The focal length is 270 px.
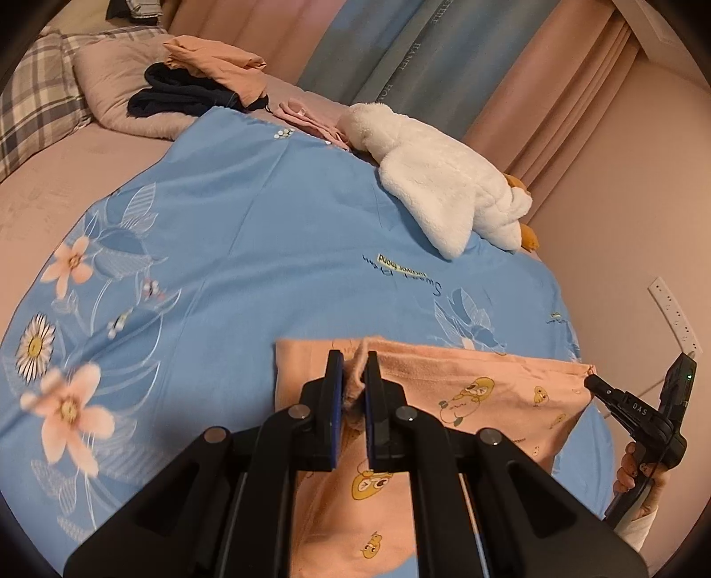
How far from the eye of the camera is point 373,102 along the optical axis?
1.020 metres

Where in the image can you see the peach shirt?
(480, 400)

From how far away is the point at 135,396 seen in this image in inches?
6.43

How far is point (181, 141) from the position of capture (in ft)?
1.243

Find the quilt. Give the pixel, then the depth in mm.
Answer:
(267,231), 376 mm

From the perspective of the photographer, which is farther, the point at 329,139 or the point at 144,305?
the point at 329,139

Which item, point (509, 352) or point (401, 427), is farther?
point (509, 352)

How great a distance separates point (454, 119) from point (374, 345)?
1358 mm

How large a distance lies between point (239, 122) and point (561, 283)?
61.80 inches

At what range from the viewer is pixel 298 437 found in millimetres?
69

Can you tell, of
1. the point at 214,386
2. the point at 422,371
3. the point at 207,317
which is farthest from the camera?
the point at 207,317

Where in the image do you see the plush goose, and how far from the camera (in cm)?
(445, 195), 53.0 cm

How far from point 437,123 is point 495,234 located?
0.794m

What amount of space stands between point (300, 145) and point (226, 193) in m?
0.188

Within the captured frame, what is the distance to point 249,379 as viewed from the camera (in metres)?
0.235

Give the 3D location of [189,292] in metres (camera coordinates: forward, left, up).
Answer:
(0.239, 0.169, -0.002)

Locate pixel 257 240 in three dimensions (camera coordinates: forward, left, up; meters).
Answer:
(0.358, 0.138, 0.070)

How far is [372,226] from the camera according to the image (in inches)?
20.16

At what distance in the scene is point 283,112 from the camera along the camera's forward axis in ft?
1.850

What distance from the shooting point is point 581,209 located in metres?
1.109
